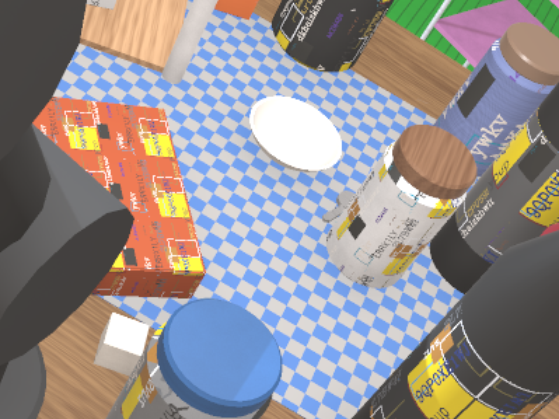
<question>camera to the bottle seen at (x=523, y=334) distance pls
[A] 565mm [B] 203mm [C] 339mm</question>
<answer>[A]</answer>
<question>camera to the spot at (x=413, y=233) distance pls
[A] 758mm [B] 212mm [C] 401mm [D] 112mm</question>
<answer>[A]</answer>
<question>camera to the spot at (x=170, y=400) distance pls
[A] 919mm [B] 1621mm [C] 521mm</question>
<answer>[C]</answer>
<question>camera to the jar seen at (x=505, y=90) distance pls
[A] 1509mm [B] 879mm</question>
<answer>[B]</answer>
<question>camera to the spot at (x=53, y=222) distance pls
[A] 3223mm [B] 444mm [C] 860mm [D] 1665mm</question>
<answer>[B]</answer>
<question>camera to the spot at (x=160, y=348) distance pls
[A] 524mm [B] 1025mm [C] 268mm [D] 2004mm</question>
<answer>[A]</answer>
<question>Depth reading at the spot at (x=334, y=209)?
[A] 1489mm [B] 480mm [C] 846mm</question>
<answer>[C]</answer>
